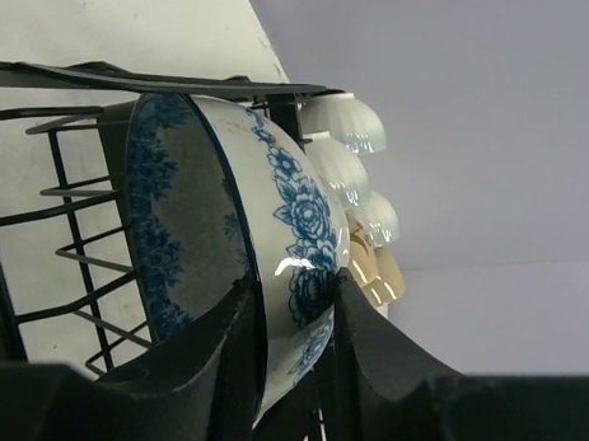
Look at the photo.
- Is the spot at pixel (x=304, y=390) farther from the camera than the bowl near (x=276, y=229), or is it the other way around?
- The spot at pixel (x=304, y=390)
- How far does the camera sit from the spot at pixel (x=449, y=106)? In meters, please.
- Approximately 0.68 m
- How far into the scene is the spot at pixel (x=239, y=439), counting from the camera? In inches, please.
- Approximately 4 in
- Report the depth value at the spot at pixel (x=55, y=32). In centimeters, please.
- Approximately 29 cm
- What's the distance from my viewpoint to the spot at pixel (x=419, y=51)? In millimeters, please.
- Approximately 602 mm
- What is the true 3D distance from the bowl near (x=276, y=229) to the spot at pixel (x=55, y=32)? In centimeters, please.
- Approximately 23 cm
